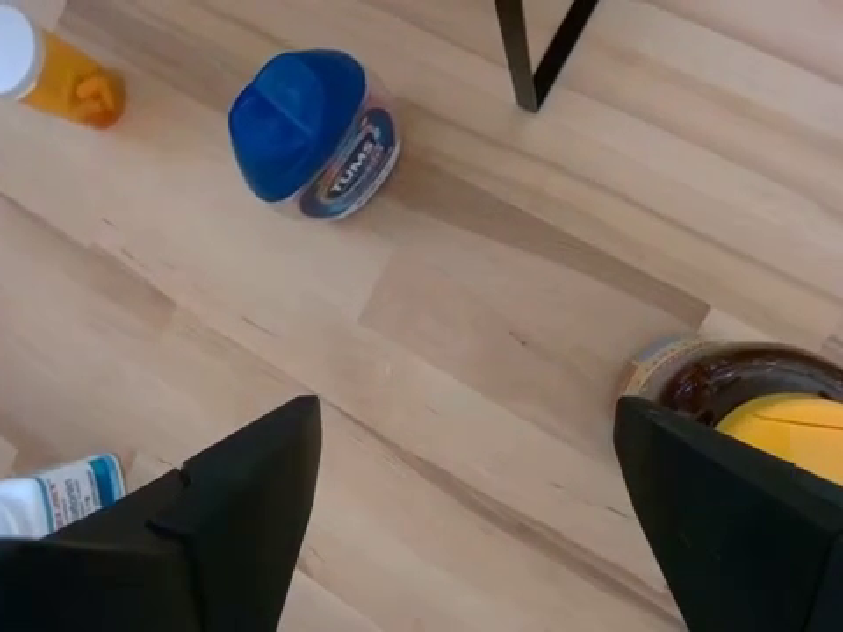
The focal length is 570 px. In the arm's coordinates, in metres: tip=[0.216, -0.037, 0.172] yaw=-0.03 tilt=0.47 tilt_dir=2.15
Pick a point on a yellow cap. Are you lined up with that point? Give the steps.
Yellow cap: at (817, 432)
Spot straight below the gripper: (544, 362)
Offset right in the image ≈ 0.076 m
Offset up in the image ≈ -0.010 m
Image right, in the arm's axes = (cos(yaw), sin(yaw)) = (cos(-0.03), sin(-0.03)) = (1.000, -0.030)
Image up, in the arm's axes = (-sin(yaw), cos(yaw)) = (0.030, 1.000)
Move = offset right · image right + offset up · image up = 0.076 · (1.000, -0.030) + (-0.010) · (0.030, 1.000) = (0.076, -0.012) m
Target = tip + move = (0.216, -0.037) + (0.076, -0.012) = (0.292, -0.049) m
Length of the move = √(0.076² + (-0.012)²) = 0.077 m
Lined up (within 0.02 m)? 0.077 ≥ 0.02, so no
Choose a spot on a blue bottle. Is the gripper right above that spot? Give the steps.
Blue bottle: at (313, 132)
Spot straight below the gripper: (544, 362)
Offset right in the image ≈ -0.084 m
Offset up in the image ≈ 0.095 m
Image right, in the arm's axes = (cos(yaw), sin(yaw)) = (cos(-0.03), sin(-0.03)) = (1.000, -0.030)
Image up, in the arm's axes = (-sin(yaw), cos(yaw)) = (0.030, 1.000)
Move = offset right · image right + offset up · image up = -0.084 · (1.000, -0.030) + 0.095 · (0.030, 1.000) = (-0.081, 0.098) m
Target = tip + move = (0.216, -0.037) + (-0.081, 0.098) = (0.135, 0.061) m
Length of the move = √((-0.081)² + 0.098²) = 0.127 m
Lined up (within 0.02 m)? 0.127 ≥ 0.02, so no
